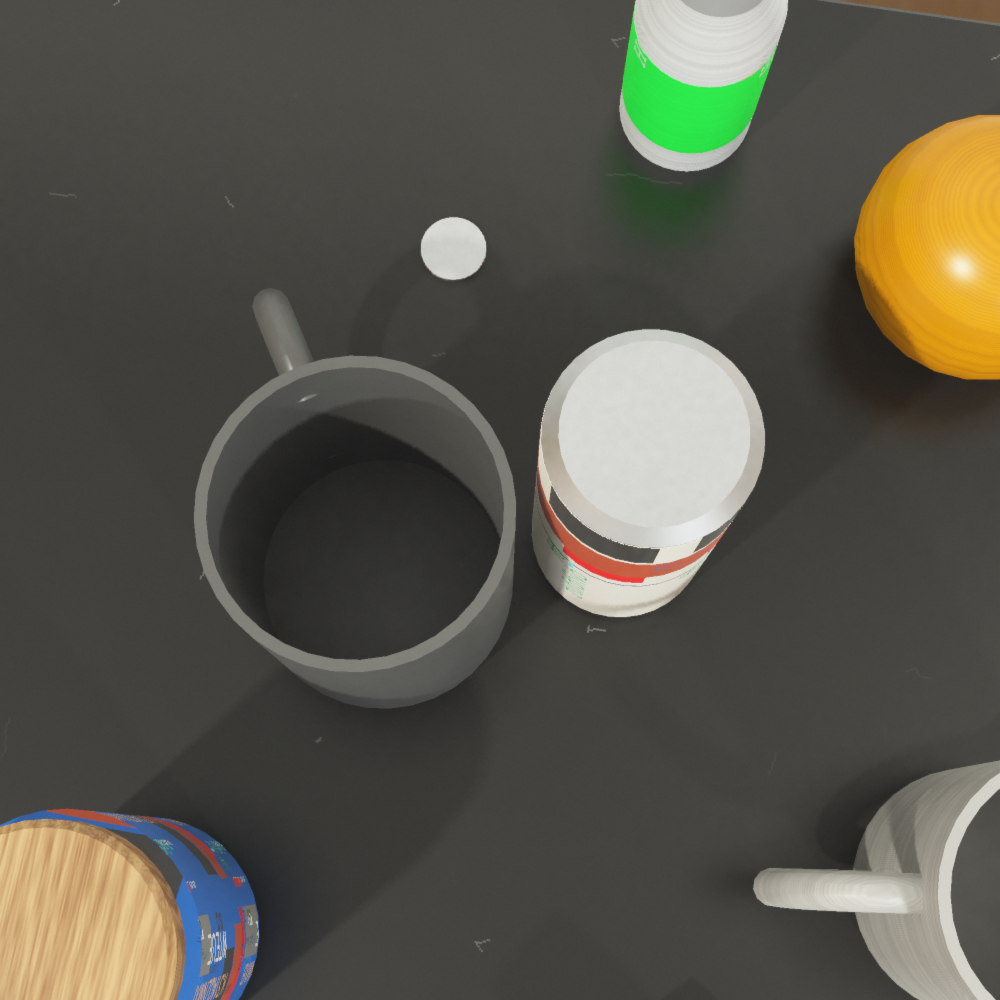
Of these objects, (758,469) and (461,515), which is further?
(461,515)

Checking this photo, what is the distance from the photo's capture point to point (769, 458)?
553mm

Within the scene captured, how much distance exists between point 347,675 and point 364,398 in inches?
3.10

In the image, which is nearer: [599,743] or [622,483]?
[622,483]

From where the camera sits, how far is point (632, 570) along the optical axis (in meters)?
0.450

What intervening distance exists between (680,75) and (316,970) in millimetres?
280

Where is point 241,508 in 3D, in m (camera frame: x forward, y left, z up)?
(0.486, 0.071, -0.002)

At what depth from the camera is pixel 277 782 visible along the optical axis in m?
0.533

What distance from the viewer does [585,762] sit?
1.754 feet

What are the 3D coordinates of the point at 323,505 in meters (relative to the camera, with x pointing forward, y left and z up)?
(0.546, 0.054, -0.002)

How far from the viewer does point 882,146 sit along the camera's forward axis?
1.878 ft

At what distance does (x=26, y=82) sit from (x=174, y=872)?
0.282 metres

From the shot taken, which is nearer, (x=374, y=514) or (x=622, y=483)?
(x=622, y=483)

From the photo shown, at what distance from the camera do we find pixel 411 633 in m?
0.538

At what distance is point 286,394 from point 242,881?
0.151 m

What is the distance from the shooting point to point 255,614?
1.603 ft

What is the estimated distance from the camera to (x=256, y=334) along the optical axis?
1.839ft
